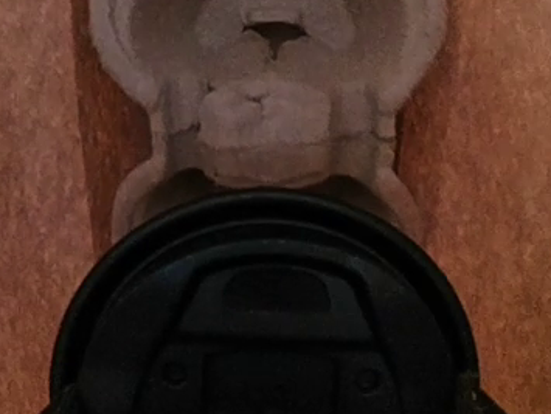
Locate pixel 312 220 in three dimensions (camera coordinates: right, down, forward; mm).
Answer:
(7, 3, 96)

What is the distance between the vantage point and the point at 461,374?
92mm

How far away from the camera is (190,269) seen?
92mm

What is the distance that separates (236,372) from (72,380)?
0.031 m

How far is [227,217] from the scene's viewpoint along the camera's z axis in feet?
0.313

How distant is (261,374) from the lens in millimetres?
91

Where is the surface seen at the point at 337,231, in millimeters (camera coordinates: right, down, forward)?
(11, 5, 96)

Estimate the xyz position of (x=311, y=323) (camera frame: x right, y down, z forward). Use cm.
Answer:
(0.6, 2.0, 9.2)

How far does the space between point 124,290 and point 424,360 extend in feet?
0.179

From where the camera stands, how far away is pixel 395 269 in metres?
0.096

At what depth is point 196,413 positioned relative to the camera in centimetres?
8.8

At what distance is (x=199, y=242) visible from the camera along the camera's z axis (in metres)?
0.093

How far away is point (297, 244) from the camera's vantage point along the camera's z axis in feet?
0.307

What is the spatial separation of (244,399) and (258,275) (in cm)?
2.2

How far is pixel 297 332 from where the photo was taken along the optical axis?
3.61 inches
